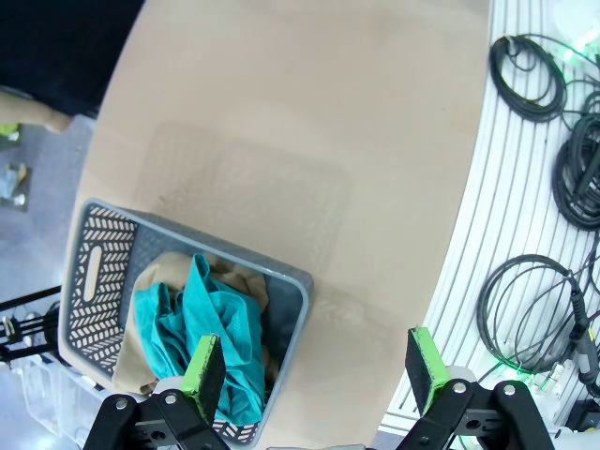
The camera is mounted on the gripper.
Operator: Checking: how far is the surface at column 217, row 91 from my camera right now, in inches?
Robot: 18.4 inches
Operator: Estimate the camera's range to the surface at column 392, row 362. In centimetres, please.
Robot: 42.8 centimetres
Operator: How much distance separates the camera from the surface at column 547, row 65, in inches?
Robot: 19.9 inches
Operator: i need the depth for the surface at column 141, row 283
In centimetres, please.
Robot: 38.6 centimetres
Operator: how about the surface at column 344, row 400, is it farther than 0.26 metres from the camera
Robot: Yes
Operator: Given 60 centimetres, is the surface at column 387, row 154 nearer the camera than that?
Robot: Yes
